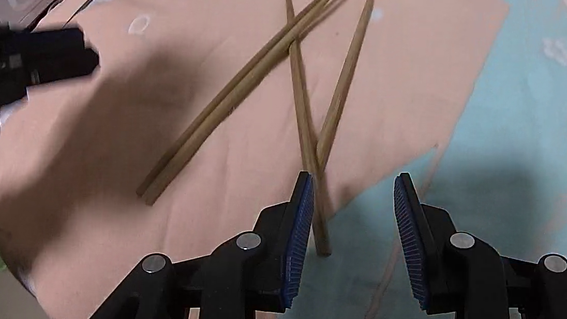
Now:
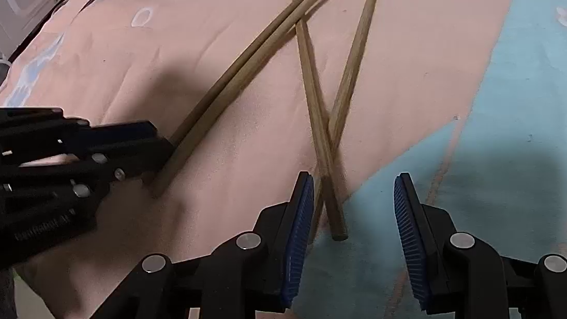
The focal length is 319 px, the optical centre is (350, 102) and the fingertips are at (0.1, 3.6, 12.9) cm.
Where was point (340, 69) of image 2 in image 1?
[329, 92]
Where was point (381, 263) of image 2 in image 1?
[361, 278]
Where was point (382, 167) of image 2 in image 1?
[365, 189]
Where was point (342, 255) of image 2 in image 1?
[325, 270]
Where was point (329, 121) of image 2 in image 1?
[317, 144]
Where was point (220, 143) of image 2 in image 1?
[213, 158]
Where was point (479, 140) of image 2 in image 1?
[457, 167]
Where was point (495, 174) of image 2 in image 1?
[471, 200]
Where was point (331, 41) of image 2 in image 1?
[323, 63]
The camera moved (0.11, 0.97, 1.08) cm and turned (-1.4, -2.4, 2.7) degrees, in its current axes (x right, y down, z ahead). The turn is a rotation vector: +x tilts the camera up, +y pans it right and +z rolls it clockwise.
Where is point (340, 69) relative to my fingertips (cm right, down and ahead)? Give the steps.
In image 1: (329, 92)
Lens distortion: small
Without the rotation = (329, 92) rotated by (1.4, 2.4, -2.7) degrees = (342, 85)
Shift in y = 85 - 69 = 16 px
Pixels from centre = 85 - 102 = -17 px
Depth = (focal length · move down - pixels from centre · move ahead) / shift = (319 · 0.97 - (-17) · 1.08) / 16 = (309.43 - (-18.36)) / 16 = 327.79 / 16 = 20.5 cm
Right of the camera = (x - centre x) · depth / focal length = (340 - 350) · 20.5 / 319 = -0.6 cm
Down from the camera = (y - centre y) · depth / focal length = (69 - 102) · 20.5 / 319 = -2.1 cm
From the fingertips = (right, down, depth) - fingertips = (-0.6, -2.1, 20.5) - (0.1, 3.6, 12.9) = (-0.7, -5.7, 7.6) cm
Between the fingers? no
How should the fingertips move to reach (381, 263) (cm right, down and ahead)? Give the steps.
In image 1: (361, 278)
Lens distortion: too large to triangulate
Depth ≈ 12.4 cm
Right of the camera ≈ 1.3 cm
Down from the camera ≈ 6.9 cm
From the fingertips = (right, down, depth) - fingertips = (1.3, 6.9, 12.4) - (0.1, 3.6, 12.9) = (1.2, 3.3, -0.5) cm
Between the fingers? no
